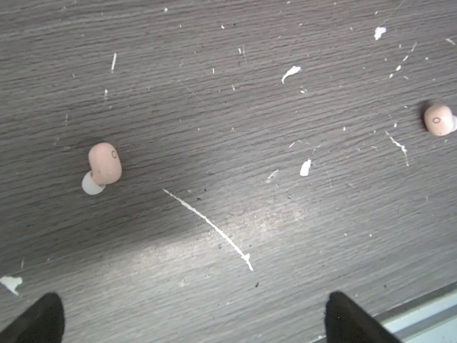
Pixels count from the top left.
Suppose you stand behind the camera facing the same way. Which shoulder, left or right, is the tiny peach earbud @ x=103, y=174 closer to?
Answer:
left
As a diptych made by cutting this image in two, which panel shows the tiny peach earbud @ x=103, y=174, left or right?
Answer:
left
